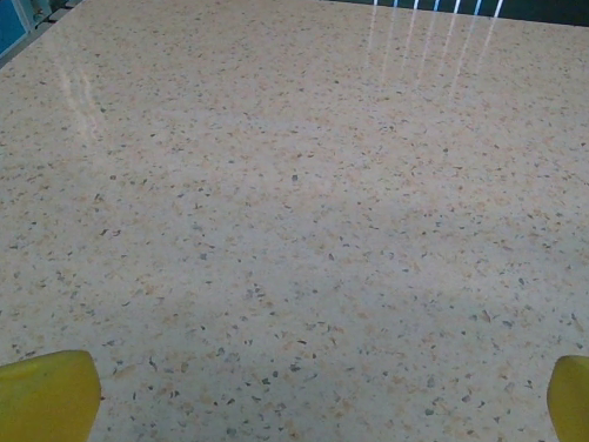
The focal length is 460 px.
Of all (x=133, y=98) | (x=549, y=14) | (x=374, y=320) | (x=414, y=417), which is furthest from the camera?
(x=549, y=14)

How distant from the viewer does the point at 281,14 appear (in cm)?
39.8

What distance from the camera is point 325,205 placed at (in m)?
0.243

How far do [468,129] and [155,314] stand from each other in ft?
0.713

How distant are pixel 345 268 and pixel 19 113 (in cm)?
23.4

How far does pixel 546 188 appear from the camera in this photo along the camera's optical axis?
0.830 ft

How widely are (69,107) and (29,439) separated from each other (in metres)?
0.270

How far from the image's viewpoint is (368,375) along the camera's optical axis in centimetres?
18.0

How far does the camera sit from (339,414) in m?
0.170

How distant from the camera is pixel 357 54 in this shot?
353 millimetres

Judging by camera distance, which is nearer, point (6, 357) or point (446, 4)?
point (6, 357)

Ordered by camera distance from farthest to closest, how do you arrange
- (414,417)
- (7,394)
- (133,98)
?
1. (133,98)
2. (414,417)
3. (7,394)

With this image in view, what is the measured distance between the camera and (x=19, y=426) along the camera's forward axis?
7.4 centimetres

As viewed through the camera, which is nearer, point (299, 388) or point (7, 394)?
point (7, 394)

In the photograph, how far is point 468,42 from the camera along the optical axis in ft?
1.215

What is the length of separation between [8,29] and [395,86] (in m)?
0.349

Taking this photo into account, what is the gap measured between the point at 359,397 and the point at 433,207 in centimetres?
11.3

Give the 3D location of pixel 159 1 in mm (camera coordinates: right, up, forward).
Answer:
(-122, 198, 413)

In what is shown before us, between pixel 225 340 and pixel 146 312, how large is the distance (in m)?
0.038

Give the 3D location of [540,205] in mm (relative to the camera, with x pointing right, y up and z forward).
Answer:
(135, 9, 244)

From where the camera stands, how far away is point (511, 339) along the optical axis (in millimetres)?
190

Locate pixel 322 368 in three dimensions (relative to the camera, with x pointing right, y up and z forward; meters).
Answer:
(0.011, -0.058, 0.182)

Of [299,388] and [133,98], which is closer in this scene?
[299,388]
